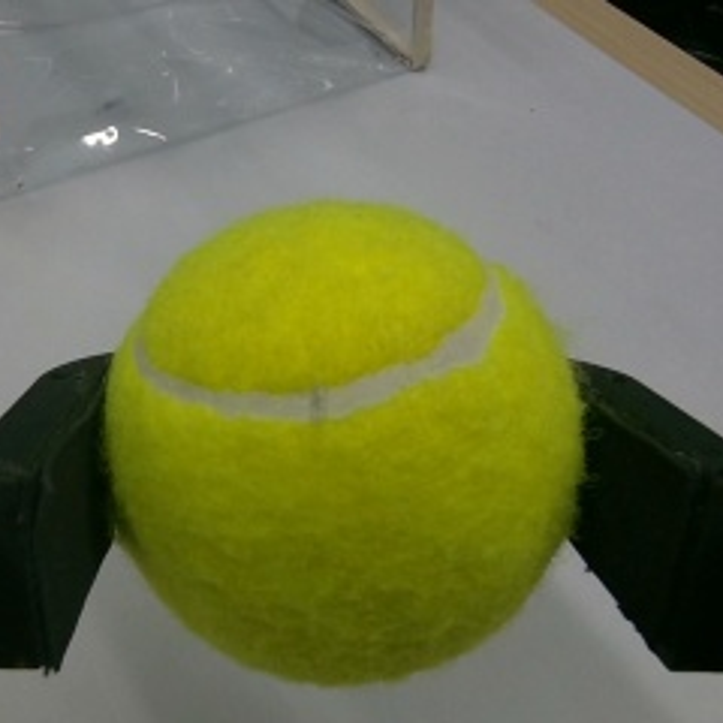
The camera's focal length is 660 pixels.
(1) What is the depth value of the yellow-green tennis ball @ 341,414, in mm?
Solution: approx. 65 mm
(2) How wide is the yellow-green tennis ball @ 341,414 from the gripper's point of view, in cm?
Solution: approx. 5.4 cm
